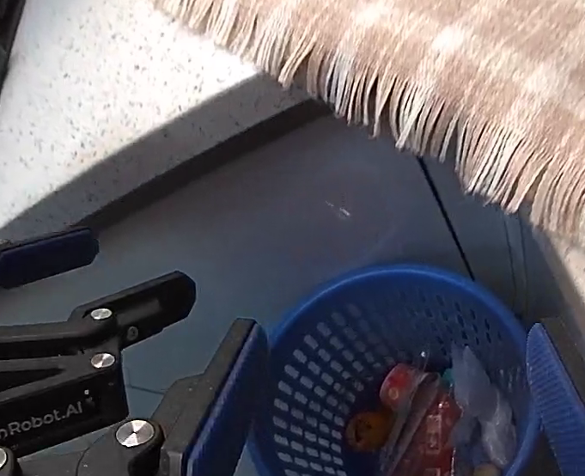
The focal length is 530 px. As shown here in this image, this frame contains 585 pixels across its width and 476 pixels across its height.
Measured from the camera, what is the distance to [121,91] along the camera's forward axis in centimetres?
26.8

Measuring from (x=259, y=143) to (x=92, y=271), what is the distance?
0.170m

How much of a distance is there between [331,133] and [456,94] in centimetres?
14.3

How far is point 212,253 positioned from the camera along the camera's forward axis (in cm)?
39.4

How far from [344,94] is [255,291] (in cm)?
28.8

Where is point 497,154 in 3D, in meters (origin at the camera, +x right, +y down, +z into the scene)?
(0.064, -0.026, 0.155)

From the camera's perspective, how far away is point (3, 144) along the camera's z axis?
12.15 inches

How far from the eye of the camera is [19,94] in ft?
1.065

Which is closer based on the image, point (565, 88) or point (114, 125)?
point (565, 88)

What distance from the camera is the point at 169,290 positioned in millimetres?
186

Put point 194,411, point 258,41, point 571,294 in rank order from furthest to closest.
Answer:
point 258,41, point 571,294, point 194,411

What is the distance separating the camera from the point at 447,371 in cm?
58.8

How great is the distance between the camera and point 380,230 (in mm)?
431

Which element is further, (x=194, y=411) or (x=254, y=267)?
(x=254, y=267)

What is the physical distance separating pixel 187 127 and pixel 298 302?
29.7 cm

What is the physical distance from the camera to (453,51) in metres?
0.169

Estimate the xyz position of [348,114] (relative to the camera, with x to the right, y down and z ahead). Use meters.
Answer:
(0.021, -0.048, 0.204)

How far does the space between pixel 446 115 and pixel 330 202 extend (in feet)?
0.671

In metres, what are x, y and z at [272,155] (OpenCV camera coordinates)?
(-0.012, -0.049, 0.312)

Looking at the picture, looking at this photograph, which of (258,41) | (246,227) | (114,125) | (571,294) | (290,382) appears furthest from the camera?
(290,382)

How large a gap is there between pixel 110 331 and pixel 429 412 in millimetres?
500

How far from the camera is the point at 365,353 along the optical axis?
0.567 metres

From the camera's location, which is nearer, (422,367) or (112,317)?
(112,317)
